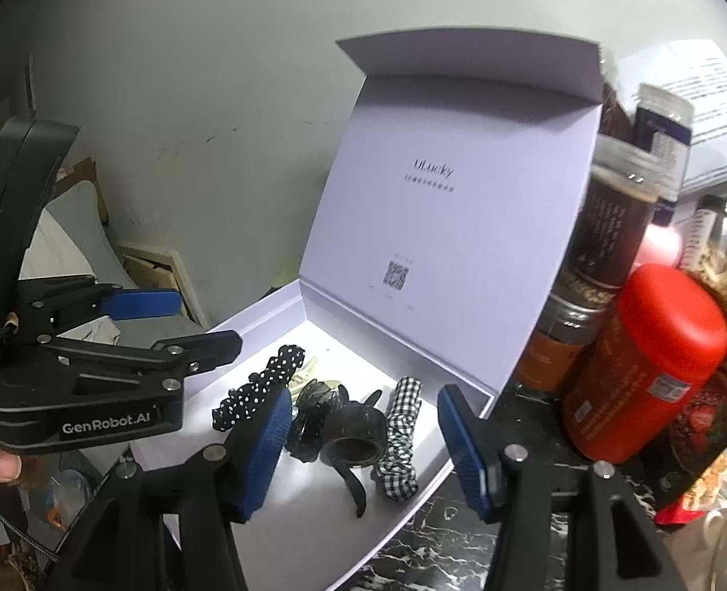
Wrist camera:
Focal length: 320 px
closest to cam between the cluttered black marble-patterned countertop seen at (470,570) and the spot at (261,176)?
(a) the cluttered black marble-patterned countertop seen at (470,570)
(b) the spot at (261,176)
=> (a) the cluttered black marble-patterned countertop seen at (470,570)
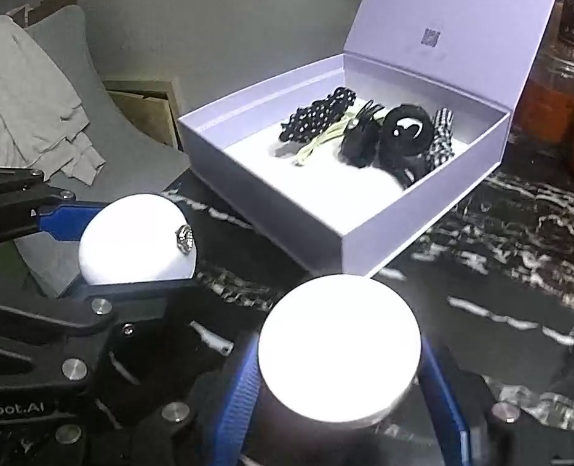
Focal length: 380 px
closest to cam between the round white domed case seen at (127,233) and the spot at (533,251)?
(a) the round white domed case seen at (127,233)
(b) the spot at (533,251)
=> (a) the round white domed case seen at (127,233)
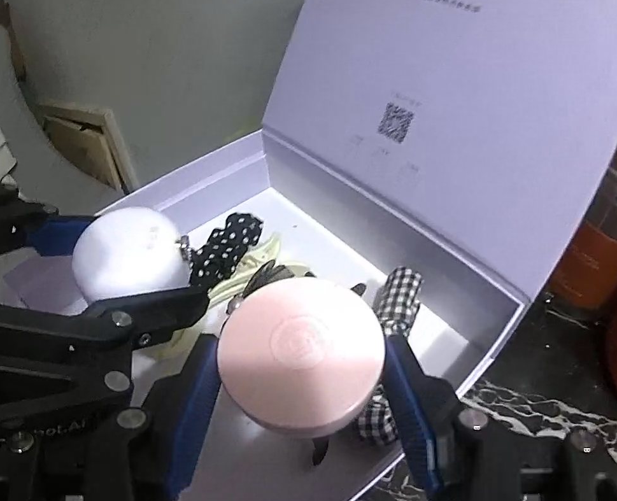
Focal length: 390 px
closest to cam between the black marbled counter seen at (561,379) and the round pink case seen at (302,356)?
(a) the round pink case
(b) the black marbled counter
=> (a) the round pink case
